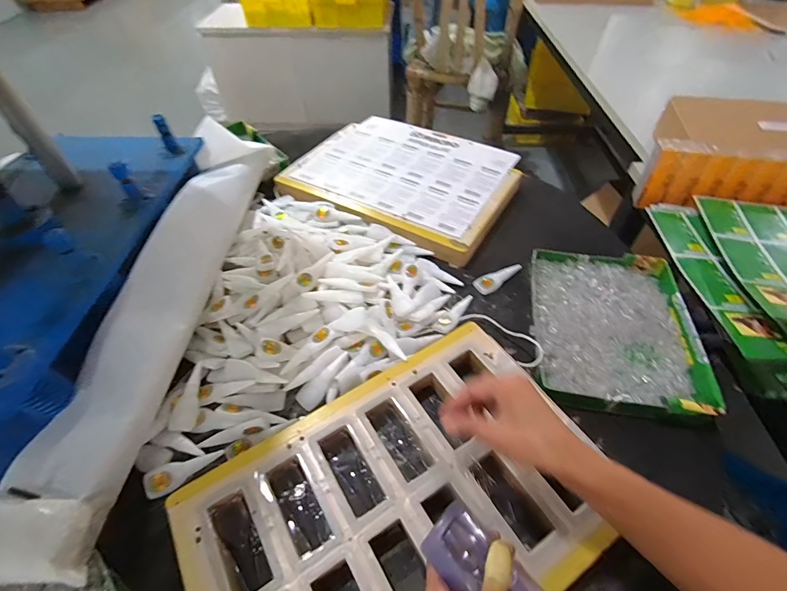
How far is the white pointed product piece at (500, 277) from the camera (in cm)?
63.5
